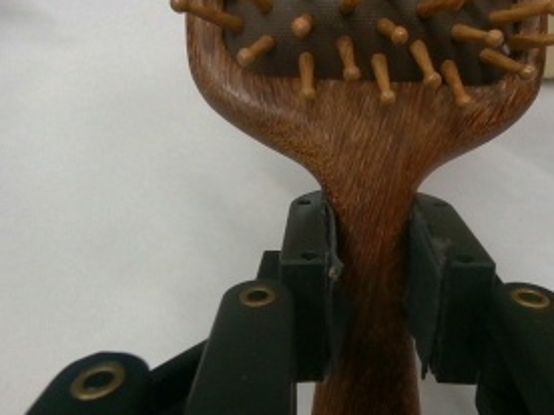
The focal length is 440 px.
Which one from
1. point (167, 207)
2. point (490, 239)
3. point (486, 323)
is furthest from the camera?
point (167, 207)

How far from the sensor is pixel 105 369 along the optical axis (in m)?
0.062

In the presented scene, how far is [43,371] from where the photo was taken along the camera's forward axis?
16.2cm

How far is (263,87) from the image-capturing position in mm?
83

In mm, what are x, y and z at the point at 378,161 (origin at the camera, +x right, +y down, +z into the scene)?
(19, -9, 82)

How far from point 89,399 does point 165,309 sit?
0.373ft

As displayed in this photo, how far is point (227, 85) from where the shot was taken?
83mm

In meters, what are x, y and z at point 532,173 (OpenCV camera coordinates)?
(0.112, -0.015, 0.180)

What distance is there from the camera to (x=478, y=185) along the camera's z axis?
0.180 m

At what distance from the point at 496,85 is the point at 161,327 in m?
0.137

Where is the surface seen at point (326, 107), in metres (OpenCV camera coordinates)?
(0.009, -0.019, 0.082)

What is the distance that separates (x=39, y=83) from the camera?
0.799ft

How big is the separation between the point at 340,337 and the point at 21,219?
168 mm

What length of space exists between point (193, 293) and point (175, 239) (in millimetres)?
26

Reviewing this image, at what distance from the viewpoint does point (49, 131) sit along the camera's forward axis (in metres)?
0.224

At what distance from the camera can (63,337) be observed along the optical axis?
167 mm

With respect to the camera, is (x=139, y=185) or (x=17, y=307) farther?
(x=139, y=185)

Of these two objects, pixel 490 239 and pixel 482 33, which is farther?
pixel 490 239

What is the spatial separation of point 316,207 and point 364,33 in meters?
0.035

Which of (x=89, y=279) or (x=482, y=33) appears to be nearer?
(x=482, y=33)

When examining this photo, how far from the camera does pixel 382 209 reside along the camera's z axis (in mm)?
83

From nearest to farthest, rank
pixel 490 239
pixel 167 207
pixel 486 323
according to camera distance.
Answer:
pixel 486 323
pixel 490 239
pixel 167 207

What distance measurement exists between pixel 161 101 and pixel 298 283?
0.179 m
